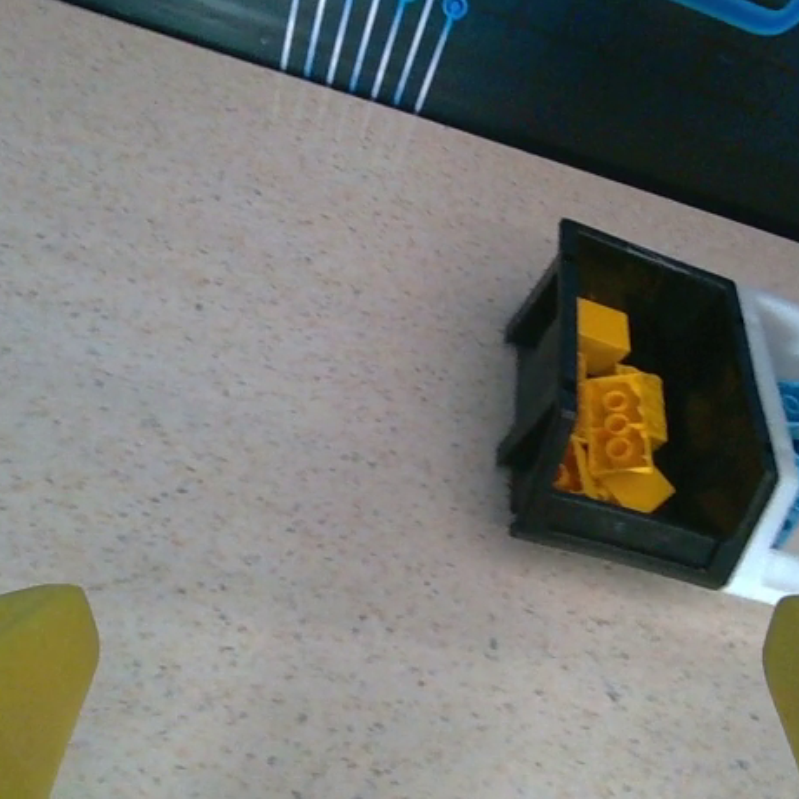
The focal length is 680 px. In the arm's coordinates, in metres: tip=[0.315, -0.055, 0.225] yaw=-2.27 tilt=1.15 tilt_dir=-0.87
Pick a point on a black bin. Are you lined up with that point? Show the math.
Black bin: pixel (626, 530)
Where the gripper would land if lowered straight down: (232, 792)
Error right in the picture: about 0.167 m
Error up in the picture: about 0.117 m
Picture right, in the arm's axes = (cos(yaw), sin(yaw)) = (cos(-2.27), sin(-2.27)) = (-0.644, -0.765)
Picture up, in the arm's axes = (-sin(yaw), cos(yaw)) = (0.765, -0.644)
Move = error right * picture right + error up * picture up = 0.167 * (-0.644, -0.765) + 0.117 * (0.765, -0.644) = (-0.018, -0.203) m
Target = tip + move = (0.315, -0.055) + (-0.018, -0.203) = (0.297, -0.258) m
Distance to move = sqrt((-0.018)^2 + (-0.203)^2) = 0.204 m
Lined up (within 0.02 m)? 0.204 >= 0.02, so no
